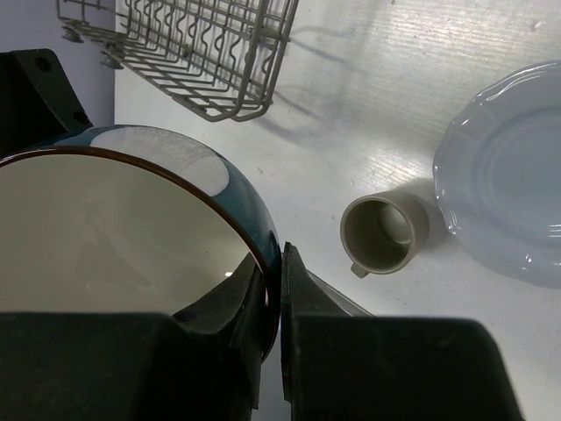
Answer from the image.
Q: Give me the range from the camera to the spot at pixel (308, 69).
Options: 0.354 m | 0.707 m | 1.410 m
A: 0.354 m
Q: i need the depth for the spot at pixel (197, 288)
Options: 0.074 m | 0.034 m | 0.016 m | 0.160 m
A: 0.160 m
Q: depth of the spot at pixel (286, 96)
Options: 0.381 m | 0.623 m
A: 0.381 m
Q: Depth of the spot at pixel (123, 185) from the viewer?
Options: 0.074 m | 0.240 m | 0.431 m | 0.134 m
A: 0.134 m
Q: At what distance from the camera does the spot at pixel (126, 87) appear?
Options: 0.133 m | 0.285 m | 0.611 m
A: 0.611 m
Q: Quick check: how far is the spot at pixel (126, 87) from the spot at pixel (485, 301)?
Options: 0.379 m | 0.631 m
A: 0.631 m
Q: At what distance from the camera does the spot at pixel (377, 103) appear?
Options: 0.313 m | 0.609 m | 0.083 m | 0.161 m
A: 0.313 m
